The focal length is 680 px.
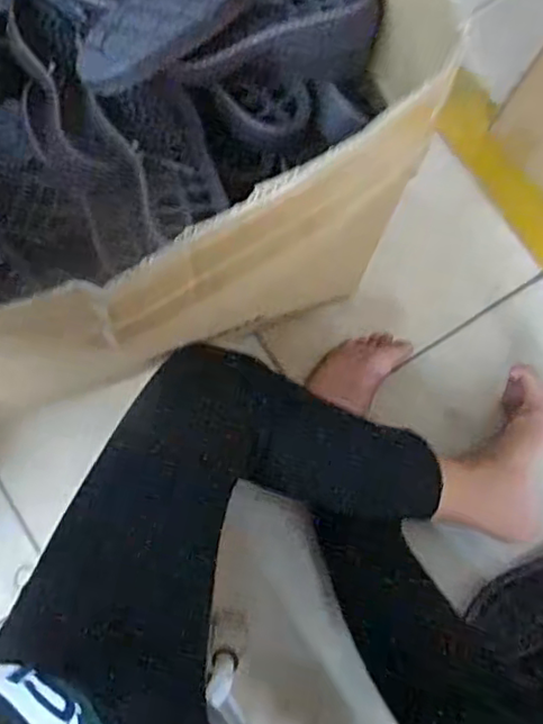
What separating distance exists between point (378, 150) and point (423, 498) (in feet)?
1.548

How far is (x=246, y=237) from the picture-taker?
48.7 centimetres

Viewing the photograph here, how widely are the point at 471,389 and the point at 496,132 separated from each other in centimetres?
38.6

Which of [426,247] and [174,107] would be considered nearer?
[174,107]

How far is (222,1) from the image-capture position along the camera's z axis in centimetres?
54.6

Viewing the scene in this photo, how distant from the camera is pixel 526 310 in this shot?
989 millimetres

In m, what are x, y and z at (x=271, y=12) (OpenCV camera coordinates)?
(-0.002, -0.301, 0.599)

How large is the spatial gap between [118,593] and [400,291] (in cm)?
58.3

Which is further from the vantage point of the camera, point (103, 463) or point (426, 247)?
point (426, 247)

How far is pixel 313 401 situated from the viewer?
2.539ft

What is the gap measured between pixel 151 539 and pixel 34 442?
307mm

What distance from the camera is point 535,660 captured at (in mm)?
789

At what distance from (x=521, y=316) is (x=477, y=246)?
0.119 metres

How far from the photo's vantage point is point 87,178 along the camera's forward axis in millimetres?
611

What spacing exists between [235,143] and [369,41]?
0.479ft

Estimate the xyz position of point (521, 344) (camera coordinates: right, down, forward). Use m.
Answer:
(0.352, -0.022, 0.999)

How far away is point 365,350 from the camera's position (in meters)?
0.937

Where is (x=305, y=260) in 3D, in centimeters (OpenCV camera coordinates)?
(2.9, -9.1, 62.6)

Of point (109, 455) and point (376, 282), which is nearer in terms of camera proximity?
point (109, 455)

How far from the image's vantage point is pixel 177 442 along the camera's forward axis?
68.5 cm

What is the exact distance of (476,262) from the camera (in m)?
0.980
